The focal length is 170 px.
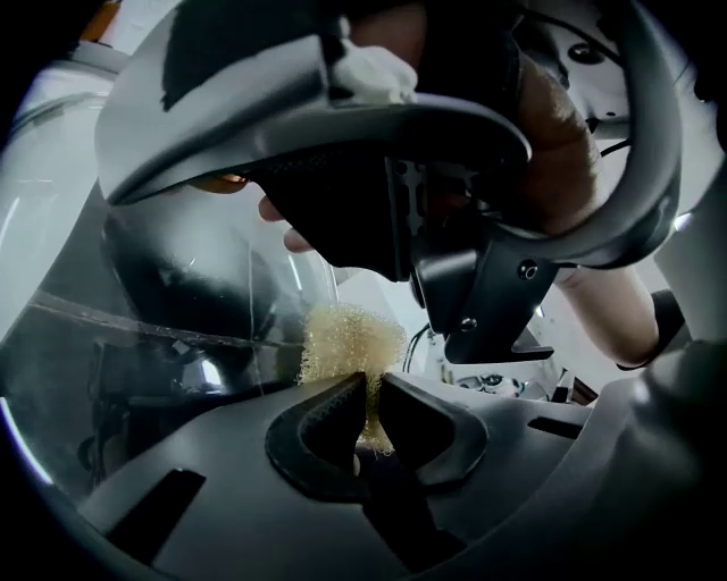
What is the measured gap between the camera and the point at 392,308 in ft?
3.496

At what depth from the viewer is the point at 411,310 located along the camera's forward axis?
1.446m

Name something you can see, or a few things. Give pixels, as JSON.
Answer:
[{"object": "lid", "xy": [172, 295]}, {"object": "pale yellow mesh scrubber", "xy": [351, 346]}]

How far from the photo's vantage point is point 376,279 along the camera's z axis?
1076mm

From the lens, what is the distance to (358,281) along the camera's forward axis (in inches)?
44.45

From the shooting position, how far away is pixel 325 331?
100mm

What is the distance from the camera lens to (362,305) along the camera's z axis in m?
1.100

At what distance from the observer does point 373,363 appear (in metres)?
0.088

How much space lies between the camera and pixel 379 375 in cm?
8.3
